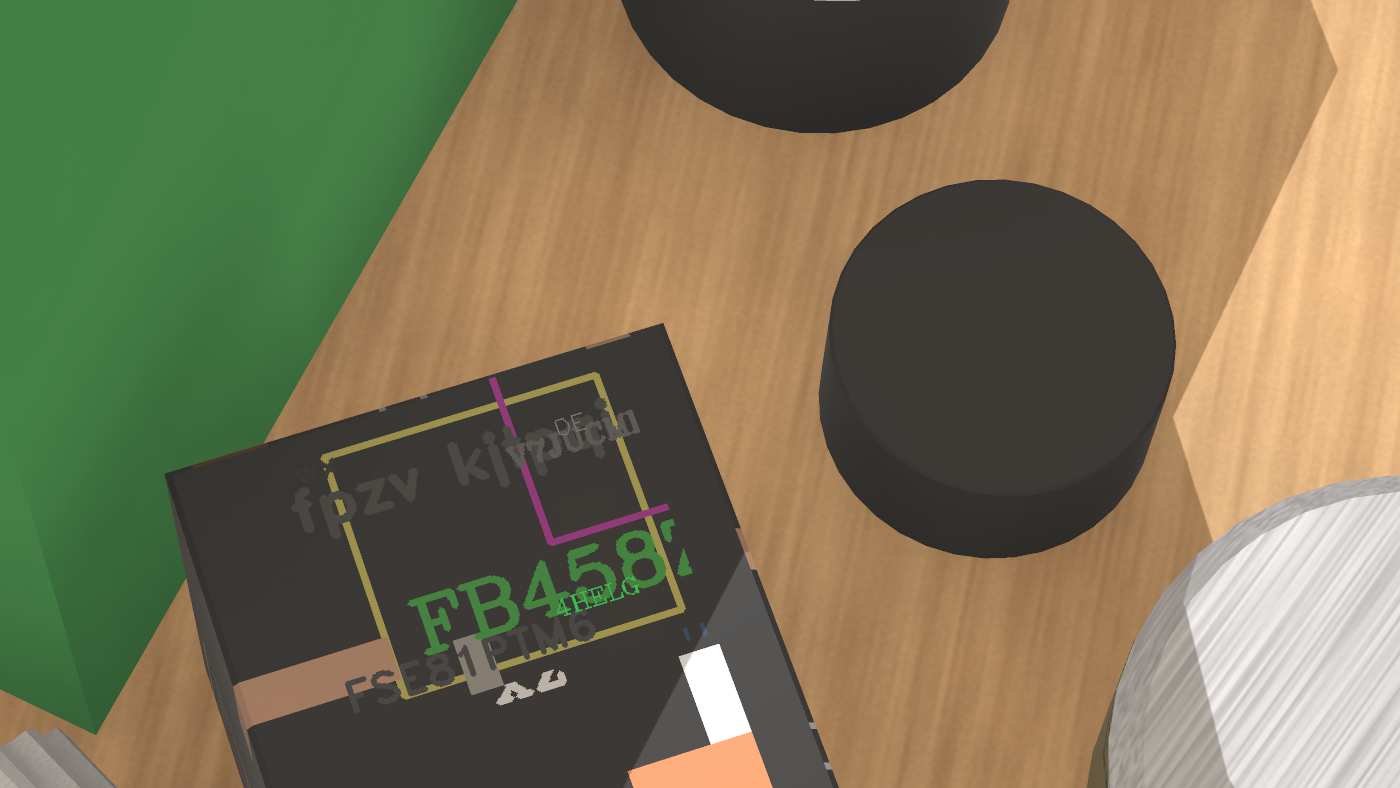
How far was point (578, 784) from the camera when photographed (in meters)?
0.501

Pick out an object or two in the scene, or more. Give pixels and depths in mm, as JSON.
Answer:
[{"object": "cylinder", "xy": [995, 368], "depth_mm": 576}]

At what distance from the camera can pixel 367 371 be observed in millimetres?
599

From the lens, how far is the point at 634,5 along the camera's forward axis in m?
0.616

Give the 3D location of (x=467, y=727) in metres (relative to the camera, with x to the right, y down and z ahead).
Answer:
(-0.028, 0.040, 0.503)

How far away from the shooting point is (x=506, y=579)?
51.1cm

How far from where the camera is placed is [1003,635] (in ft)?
1.923

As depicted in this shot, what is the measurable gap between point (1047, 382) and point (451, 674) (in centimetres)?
11.0

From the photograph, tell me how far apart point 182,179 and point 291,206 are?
0.173ft

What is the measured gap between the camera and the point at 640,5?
2.011 ft

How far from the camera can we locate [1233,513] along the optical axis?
1.951ft

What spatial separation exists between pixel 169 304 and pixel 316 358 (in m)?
0.081

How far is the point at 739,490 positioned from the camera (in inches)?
23.36

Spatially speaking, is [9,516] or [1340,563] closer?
[9,516]

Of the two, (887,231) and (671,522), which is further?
(887,231)

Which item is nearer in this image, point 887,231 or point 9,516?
point 9,516

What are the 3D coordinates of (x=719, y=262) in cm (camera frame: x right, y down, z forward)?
(0.3, -1.9, 60.8)

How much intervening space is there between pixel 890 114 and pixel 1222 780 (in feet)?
0.405
